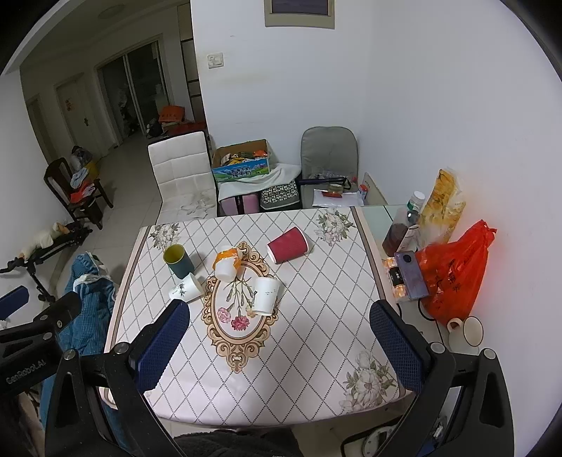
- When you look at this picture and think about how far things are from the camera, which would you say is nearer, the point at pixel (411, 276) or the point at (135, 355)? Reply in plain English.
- Looks like the point at (135, 355).
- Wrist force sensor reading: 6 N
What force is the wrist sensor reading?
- The wrist force sensor reads 6 N.
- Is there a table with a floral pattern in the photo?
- Yes, there is a white table with a floral pattern.
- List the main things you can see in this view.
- Patterned table, small objects on the table, chairs, cardboard box, plastic bags, bottles, light switch, doorway, robot grippers
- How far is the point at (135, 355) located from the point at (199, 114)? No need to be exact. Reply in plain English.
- It's about 418 cm.
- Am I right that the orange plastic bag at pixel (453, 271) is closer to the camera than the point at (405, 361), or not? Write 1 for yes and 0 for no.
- 0
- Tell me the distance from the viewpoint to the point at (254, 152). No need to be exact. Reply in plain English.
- About 128 cm.
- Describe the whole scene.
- A white table with a floral design and a grid pattern stands in a room with white walls, with several small objects on top of it. Chairs are set behind the table, one of them holding a cardboard box, and bags and bottles sit to the right. Black robot gripper parts reach in from the bottom left and bottom right, and a doorway on the left opens to another area.
